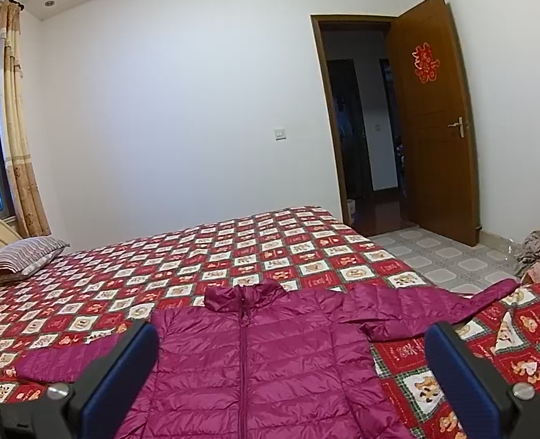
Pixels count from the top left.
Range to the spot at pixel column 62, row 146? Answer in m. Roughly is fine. 2.3 m.
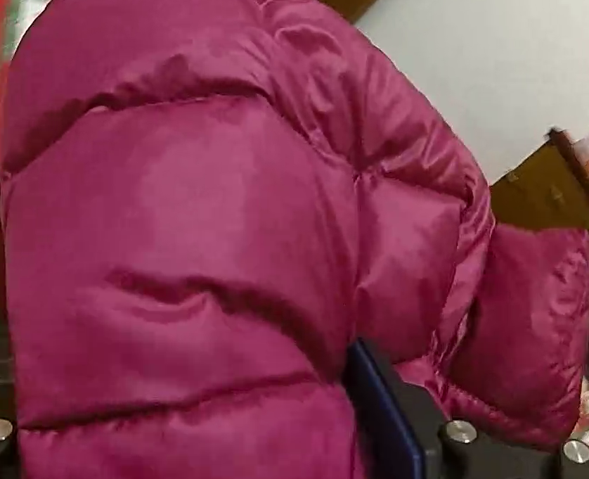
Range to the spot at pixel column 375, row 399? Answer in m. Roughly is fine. 0.1 m.
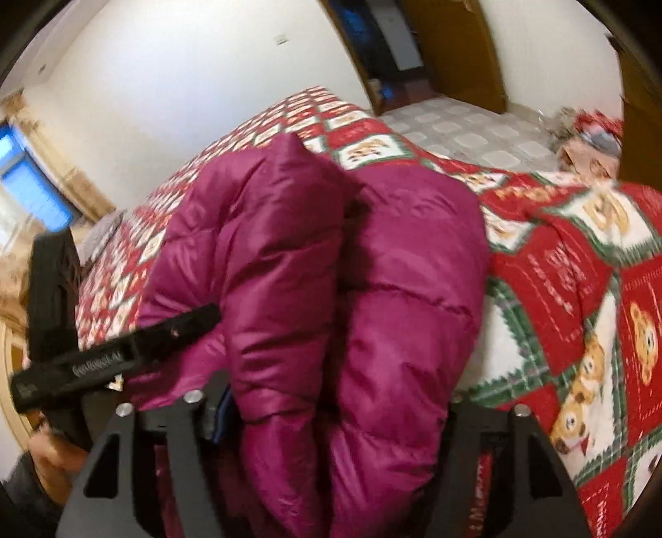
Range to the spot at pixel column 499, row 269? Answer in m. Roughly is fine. 0.1 m.
